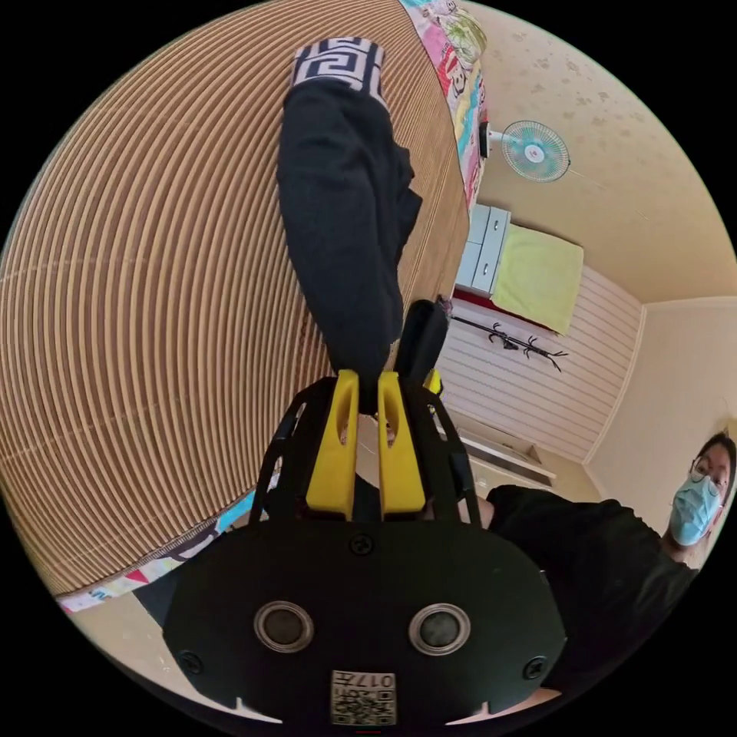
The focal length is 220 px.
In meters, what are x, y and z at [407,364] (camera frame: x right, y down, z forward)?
(0.112, -0.041, 0.665)

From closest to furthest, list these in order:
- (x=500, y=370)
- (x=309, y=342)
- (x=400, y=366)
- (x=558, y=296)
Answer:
(x=309, y=342), (x=400, y=366), (x=558, y=296), (x=500, y=370)

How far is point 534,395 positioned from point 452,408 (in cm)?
110.3

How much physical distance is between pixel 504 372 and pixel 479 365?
12.75 inches

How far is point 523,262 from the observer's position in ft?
5.52

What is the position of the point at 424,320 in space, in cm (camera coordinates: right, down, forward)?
(15.2, -16.4, 59.7)

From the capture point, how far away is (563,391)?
2.09 m

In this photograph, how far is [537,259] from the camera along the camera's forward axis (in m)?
1.62

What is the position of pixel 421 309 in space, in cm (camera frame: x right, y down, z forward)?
(14.2, -19.4, 58.6)

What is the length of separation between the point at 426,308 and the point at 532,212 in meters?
2.15

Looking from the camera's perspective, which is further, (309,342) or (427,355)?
(427,355)

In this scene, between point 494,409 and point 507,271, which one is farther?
point 494,409

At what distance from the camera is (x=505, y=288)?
5.973ft

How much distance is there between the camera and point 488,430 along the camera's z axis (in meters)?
2.61

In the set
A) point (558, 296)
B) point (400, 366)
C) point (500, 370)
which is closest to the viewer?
point (400, 366)

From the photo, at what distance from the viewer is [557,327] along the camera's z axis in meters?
1.69

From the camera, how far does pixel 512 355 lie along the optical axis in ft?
7.40

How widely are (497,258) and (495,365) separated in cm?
126.7

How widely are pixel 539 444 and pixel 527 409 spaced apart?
578 millimetres

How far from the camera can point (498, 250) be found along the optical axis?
165.4 cm

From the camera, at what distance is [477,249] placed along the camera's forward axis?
67.99 inches

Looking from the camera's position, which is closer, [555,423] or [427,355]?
[427,355]

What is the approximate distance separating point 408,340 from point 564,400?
2818 mm
